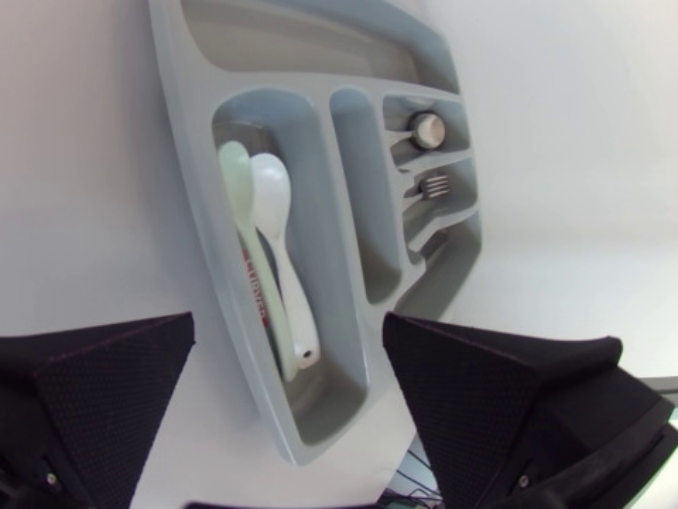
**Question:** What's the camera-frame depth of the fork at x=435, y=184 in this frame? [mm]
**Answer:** Maybe 359 mm.

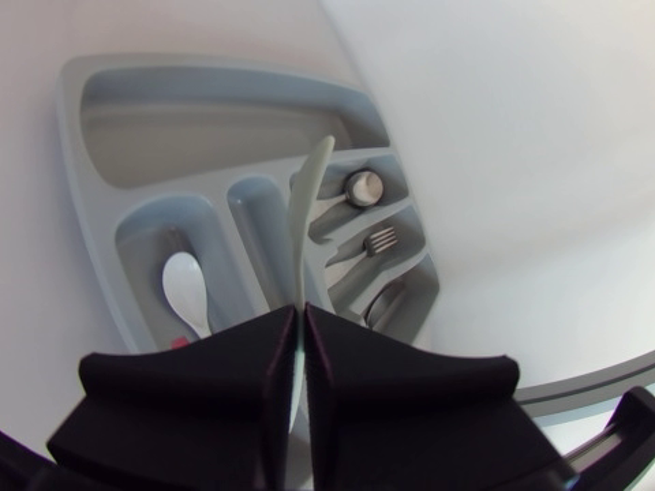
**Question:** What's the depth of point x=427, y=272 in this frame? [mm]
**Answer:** Maybe 391 mm.

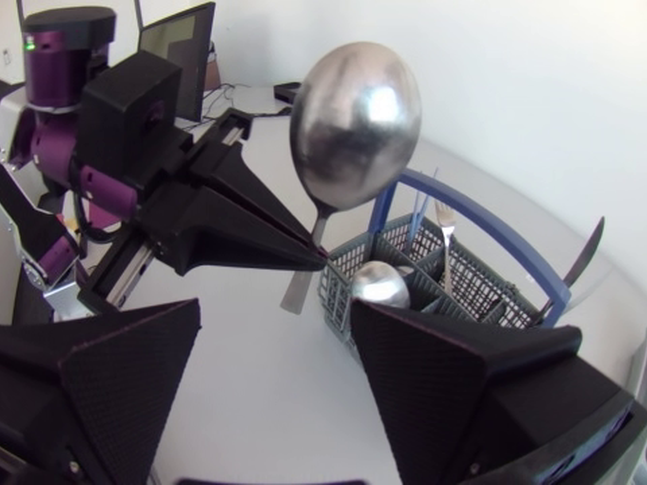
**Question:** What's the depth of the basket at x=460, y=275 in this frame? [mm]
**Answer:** Maybe 346 mm.

